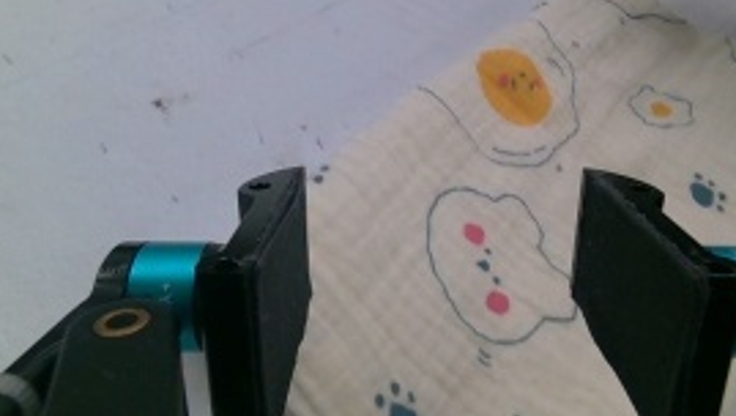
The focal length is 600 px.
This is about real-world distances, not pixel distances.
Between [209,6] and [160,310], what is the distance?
211 millimetres

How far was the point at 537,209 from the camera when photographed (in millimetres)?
212

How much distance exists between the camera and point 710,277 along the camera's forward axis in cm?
6.9

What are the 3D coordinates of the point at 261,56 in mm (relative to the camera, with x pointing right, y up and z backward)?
(-43, 62, -240)

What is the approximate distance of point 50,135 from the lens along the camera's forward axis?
7.76 inches

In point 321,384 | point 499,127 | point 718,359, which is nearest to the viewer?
point 718,359

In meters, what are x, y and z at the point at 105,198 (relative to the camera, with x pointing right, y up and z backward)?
(-0.081, 0.003, -0.187)

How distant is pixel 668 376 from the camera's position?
0.241 ft

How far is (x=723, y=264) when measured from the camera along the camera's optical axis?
7.2 cm

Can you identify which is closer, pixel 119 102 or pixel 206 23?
pixel 119 102

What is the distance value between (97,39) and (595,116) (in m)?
0.203

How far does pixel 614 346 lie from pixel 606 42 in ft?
0.731

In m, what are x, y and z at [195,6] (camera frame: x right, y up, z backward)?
(-0.073, 0.086, -0.251)

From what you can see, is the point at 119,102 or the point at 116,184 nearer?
the point at 116,184

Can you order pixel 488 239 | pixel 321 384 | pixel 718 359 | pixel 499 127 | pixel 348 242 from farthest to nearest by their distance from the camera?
pixel 499 127, pixel 488 239, pixel 348 242, pixel 321 384, pixel 718 359

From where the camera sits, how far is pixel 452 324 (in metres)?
0.179

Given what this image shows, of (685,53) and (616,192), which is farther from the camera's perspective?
(685,53)

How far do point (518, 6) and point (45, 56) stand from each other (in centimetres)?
21.7

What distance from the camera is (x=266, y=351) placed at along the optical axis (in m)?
0.078

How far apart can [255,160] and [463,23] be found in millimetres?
134

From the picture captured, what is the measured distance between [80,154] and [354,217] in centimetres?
9.3

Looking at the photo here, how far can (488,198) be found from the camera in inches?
8.05

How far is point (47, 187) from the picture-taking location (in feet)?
0.608
